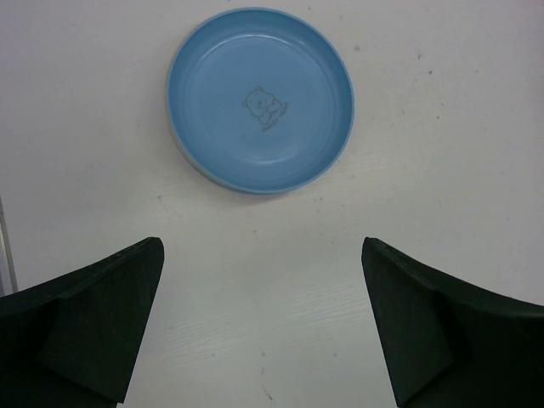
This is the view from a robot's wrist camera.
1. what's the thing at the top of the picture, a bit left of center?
it's a shallow round blue plate.
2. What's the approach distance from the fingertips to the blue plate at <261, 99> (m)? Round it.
0.26
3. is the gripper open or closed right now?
it's open, with a wide gap between its two fingers.
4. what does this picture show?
a round blue plate with a little cartoon animal on it sits on a scuffed white surface, with two dark gripper fingers at the bottom corners.
